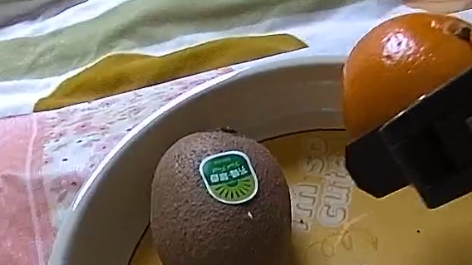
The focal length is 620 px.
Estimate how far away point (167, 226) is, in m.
0.21
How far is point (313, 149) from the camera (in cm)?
25.6
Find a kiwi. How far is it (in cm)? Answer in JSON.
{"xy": [220, 227], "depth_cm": 20.1}
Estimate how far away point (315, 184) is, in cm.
24.7
